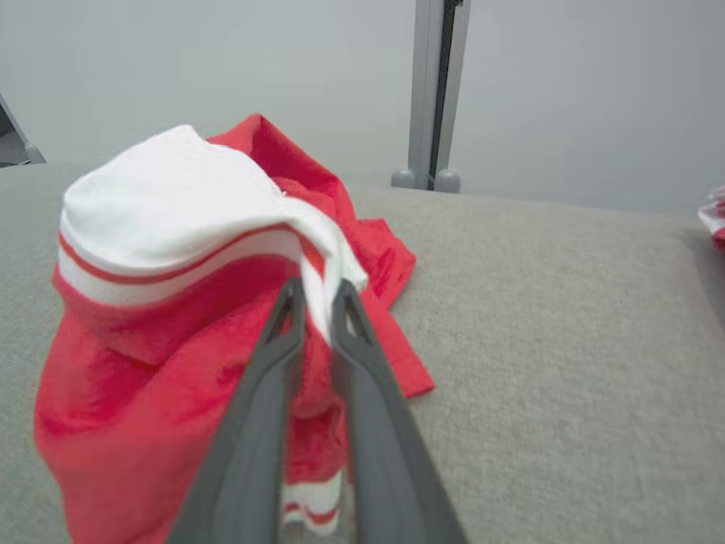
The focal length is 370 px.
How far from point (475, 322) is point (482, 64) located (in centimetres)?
42.2

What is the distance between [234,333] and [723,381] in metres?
0.220

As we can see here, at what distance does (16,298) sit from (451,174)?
1.819ft

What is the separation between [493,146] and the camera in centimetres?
55.6

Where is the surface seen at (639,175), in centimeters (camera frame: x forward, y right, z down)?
(53.0, 37.4, -13.1)

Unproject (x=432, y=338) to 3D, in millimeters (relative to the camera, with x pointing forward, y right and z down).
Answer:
(199, 36, 35)

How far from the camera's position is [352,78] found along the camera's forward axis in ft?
1.754

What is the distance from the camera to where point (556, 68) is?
0.474 metres

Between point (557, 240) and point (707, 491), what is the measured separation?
162 millimetres

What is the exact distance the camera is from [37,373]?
0.593ft

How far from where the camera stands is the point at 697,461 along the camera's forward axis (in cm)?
15.4

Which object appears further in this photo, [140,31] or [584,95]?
[140,31]

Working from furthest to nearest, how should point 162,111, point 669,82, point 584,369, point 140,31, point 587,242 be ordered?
point 162,111 → point 140,31 → point 669,82 → point 587,242 → point 584,369

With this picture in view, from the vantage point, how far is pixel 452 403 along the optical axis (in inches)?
6.77

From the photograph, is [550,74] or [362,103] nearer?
[550,74]

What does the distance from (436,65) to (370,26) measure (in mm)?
102

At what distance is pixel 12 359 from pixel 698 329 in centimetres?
37.9

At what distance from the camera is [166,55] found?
1.910 ft

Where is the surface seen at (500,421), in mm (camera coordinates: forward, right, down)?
(166, 59, 64)

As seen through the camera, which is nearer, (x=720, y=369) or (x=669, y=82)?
(x=720, y=369)

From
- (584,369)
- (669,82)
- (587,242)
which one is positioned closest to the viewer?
(584,369)

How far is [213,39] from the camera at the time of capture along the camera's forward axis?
54.5 cm

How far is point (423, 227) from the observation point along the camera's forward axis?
0.936ft
